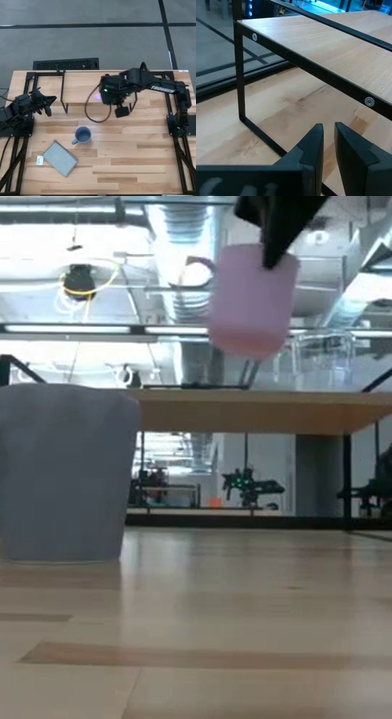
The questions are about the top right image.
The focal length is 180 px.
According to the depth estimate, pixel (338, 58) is 157 millimeters from the camera.
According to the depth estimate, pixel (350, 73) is 139 millimeters from the camera.
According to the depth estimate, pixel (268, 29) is 188 millimeters from the camera.
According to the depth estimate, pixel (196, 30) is 2476 millimeters from the camera.
